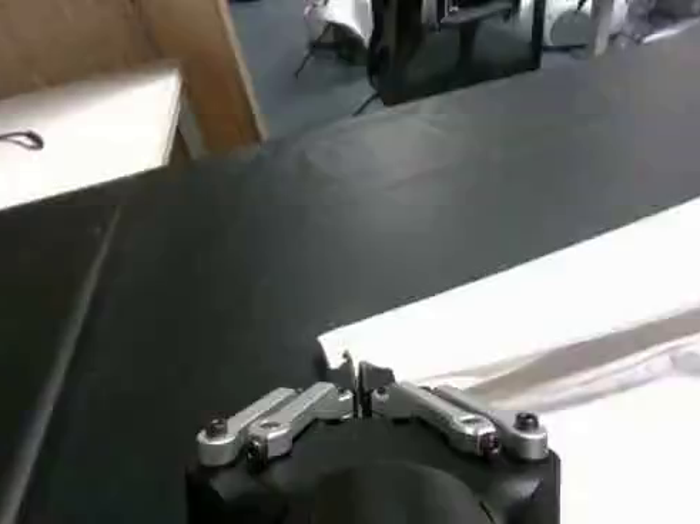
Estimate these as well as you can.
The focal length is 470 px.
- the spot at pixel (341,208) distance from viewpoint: 0.446 m
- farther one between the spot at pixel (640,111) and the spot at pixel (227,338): The spot at pixel (640,111)
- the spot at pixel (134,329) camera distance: 0.369 m
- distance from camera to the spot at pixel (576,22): 2.661 m
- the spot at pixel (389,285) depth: 0.359 m
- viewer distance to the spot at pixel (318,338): 0.330 m
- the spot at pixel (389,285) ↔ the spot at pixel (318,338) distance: 0.069 m
